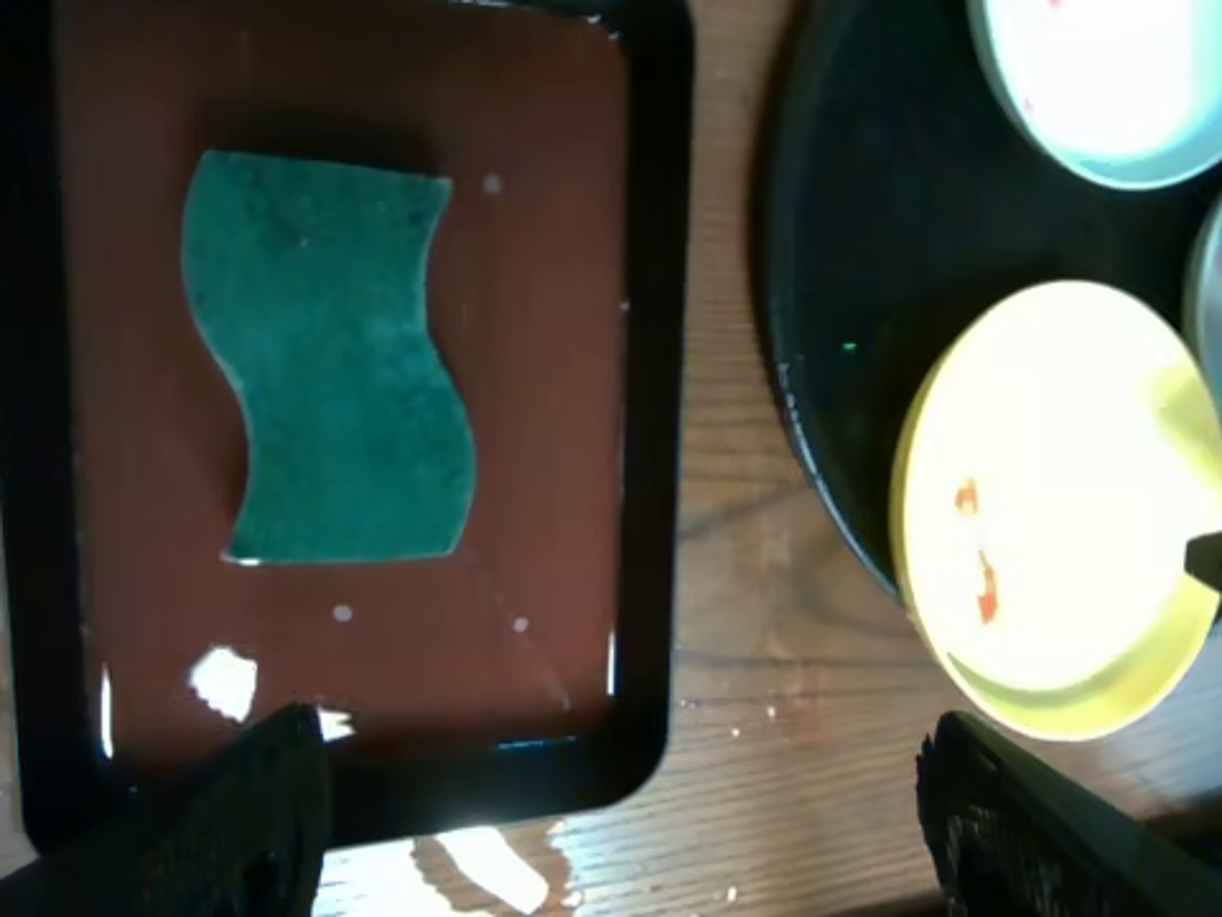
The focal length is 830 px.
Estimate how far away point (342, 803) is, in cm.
28.4
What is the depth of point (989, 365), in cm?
34.3
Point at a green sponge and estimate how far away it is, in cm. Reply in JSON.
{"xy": [332, 357], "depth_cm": 24.3}
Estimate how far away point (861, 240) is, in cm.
31.9
